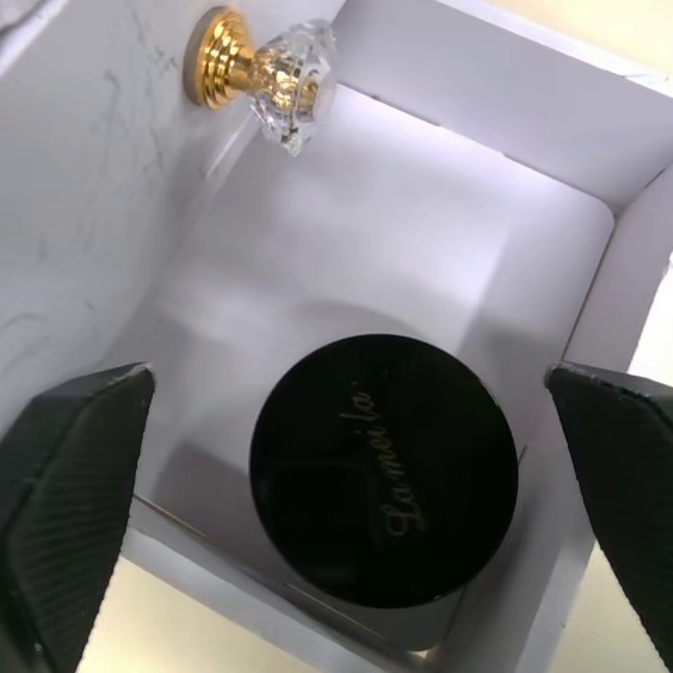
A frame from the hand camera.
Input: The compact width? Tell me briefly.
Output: Probably around 4.2 centimeters.
